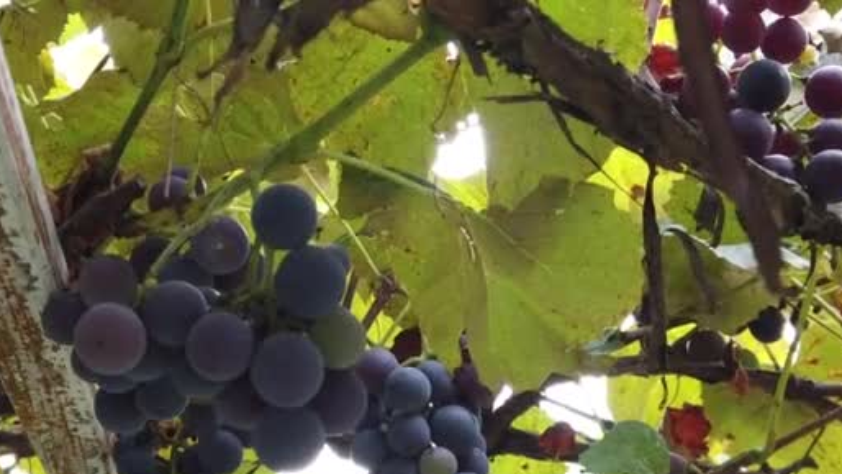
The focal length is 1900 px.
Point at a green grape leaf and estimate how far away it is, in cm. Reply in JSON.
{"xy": [629, 455], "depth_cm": 65.3}
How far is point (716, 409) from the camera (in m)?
0.778
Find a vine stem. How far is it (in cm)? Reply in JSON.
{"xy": [790, 358], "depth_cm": 67.0}
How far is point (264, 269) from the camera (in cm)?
56.6
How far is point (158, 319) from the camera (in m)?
0.546
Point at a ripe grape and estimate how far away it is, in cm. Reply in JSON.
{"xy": [310, 282], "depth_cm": 54.7}
